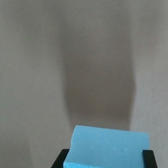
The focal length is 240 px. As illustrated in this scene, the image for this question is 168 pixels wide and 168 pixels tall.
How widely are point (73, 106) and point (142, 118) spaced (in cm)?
7.1

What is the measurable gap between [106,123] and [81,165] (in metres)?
0.101

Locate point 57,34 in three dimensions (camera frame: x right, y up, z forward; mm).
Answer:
(-24, 46, 223)

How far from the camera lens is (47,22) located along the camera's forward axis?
22.1 cm

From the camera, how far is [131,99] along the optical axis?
23.0cm

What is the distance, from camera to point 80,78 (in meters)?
0.232

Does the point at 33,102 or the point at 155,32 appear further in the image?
the point at 33,102

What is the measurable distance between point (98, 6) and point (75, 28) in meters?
0.030

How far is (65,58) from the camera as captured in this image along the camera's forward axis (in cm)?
22.8

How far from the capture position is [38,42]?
22.8 centimetres

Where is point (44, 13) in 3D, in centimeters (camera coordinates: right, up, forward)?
(-3.4, 6.4, 21.9)

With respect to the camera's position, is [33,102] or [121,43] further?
[33,102]

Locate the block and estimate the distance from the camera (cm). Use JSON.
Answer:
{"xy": [108, 143], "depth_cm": 16.5}

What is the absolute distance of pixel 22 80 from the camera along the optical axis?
242mm

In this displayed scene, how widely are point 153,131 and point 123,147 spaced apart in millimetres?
90

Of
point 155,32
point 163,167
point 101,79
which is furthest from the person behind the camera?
point 163,167

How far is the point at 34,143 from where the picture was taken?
26.1 centimetres

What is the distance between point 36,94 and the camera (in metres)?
0.244
